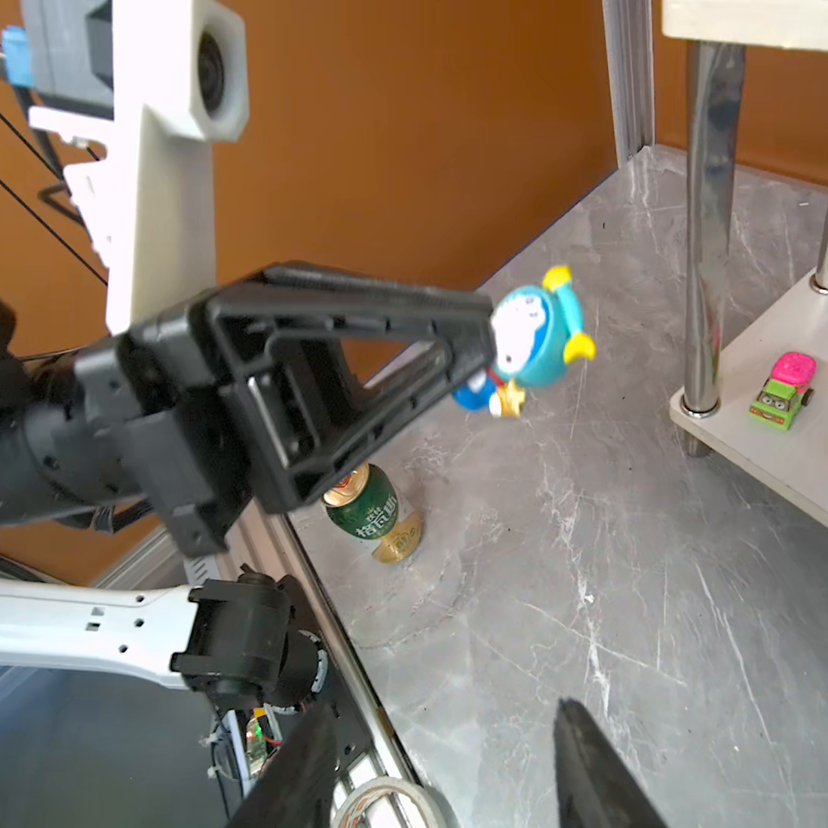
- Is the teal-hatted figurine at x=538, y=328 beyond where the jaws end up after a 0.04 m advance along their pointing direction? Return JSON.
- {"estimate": true}
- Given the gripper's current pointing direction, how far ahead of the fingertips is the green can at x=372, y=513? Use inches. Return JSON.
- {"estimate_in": 13}
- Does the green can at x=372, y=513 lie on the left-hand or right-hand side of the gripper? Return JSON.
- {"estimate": "left"}
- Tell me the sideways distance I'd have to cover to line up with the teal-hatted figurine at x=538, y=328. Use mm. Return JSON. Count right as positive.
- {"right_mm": 26}
